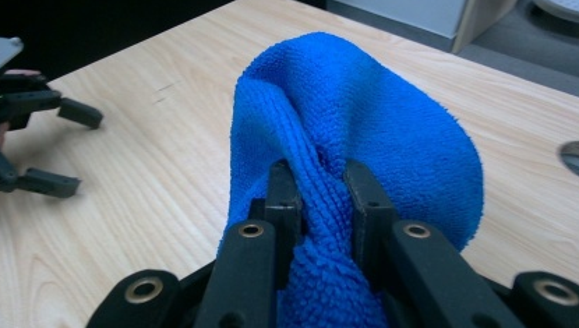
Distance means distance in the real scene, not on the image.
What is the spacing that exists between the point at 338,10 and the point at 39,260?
6.067 ft

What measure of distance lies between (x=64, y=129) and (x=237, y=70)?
0.710 ft

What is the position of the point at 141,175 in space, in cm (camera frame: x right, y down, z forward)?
(-14.3, 1.1, 29.4)

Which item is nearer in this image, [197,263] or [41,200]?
[197,263]

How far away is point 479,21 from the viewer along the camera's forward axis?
1.370m

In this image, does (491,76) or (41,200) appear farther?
(491,76)

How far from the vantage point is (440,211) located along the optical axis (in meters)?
0.104

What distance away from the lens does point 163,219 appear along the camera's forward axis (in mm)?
258

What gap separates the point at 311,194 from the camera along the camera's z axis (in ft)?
0.283

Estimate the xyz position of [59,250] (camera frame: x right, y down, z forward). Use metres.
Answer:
(-0.189, 0.071, 0.249)

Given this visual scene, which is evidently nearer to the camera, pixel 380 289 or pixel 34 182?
pixel 380 289

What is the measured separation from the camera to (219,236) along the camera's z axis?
0.243 m

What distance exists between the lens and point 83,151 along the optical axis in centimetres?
32.4

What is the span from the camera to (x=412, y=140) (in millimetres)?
114

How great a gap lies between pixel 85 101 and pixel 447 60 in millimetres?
457

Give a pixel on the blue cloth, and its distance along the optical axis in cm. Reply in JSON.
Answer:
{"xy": [359, 127], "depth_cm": 11.9}

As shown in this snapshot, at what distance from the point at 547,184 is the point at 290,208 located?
0.887ft

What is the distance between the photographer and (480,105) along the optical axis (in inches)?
12.32
